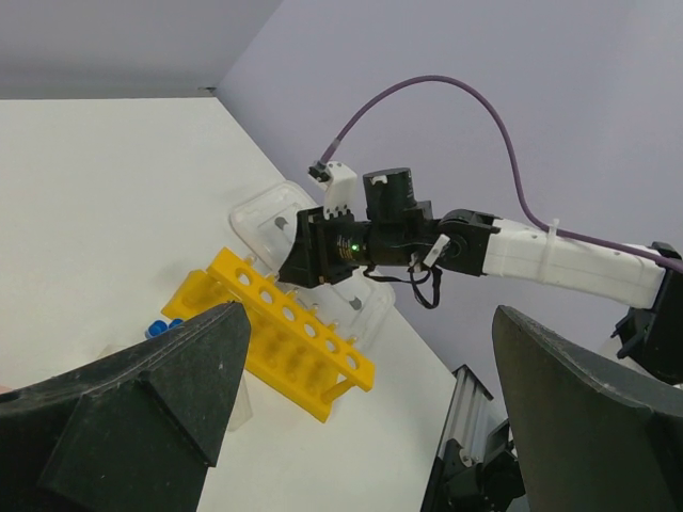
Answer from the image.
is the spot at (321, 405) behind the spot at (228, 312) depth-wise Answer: yes
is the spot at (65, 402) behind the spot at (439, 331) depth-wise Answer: no
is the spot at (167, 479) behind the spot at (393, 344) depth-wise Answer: no
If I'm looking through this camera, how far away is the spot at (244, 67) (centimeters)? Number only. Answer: 88.1
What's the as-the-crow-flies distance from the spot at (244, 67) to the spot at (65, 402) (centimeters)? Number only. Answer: 90.0
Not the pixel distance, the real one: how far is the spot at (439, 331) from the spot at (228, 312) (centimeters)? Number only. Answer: 81.8
